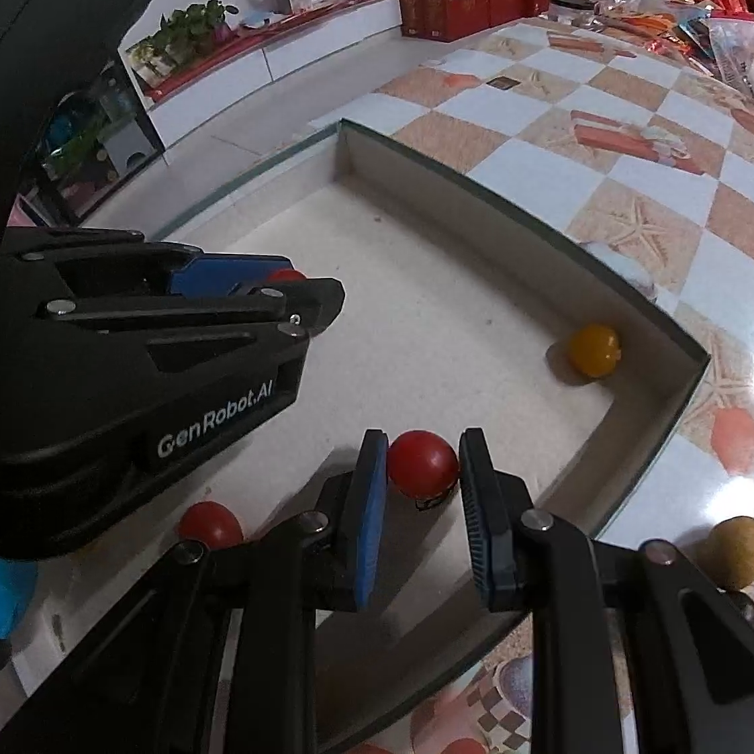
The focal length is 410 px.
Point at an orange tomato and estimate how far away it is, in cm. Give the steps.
Pixel: (593, 346)
Opposite edges: (594, 323), (594, 378)
Span in the image = 378 − 323 = 55 px
True span ≈ 2.0 cm
Depth = focal length × true span ÷ span in the image = 410 × 2.0 ÷ 55 = 14.9 cm
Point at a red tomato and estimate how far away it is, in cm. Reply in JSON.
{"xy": [205, 522], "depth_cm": 10.7}
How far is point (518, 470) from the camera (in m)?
0.132
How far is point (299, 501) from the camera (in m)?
0.129
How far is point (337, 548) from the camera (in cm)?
7.5
